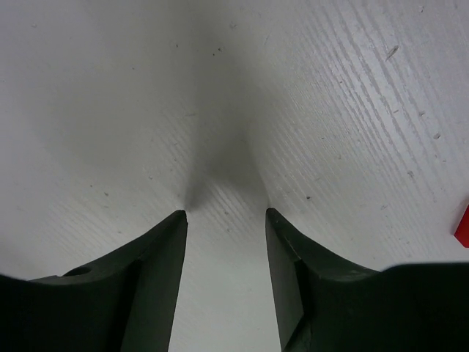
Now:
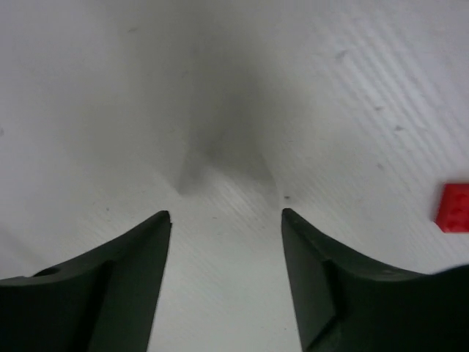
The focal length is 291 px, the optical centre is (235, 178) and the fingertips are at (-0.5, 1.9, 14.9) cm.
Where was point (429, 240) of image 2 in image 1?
[445, 253]
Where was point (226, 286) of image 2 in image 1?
[223, 288]
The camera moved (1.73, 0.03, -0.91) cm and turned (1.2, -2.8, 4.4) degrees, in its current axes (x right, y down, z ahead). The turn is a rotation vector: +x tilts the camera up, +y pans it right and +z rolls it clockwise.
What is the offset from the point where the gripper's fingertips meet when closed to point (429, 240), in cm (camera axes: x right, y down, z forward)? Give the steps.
Match in image 1: (445, 253)
Lens distortion: small
With the camera's turn undone = (445, 253) rotated by (-1.2, 2.8, -4.4) degrees = (474, 245)
Parallax in x = 474 - 429 = 45 px
Pixels from centre = 474 - 235 = 239 px
Depth = (focal length * move right - pixels from centre * move ahead) / parallax = (291 * 1.73 - 239 * (-0.91)) / 45 = (503.43 - (-217.49)) / 45 = 720.92 / 45 = 16.0 cm
Right of the camera ≈ 10.8 cm
Down from the camera ≈ 3.5 cm
Offset = (right, down, depth) - fingertips = (10.8, 3.5, 16.0) - (-0.5, 1.9, 14.9) = (11.3, 1.6, 1.1) cm
Is that point where the fingertips would close? no
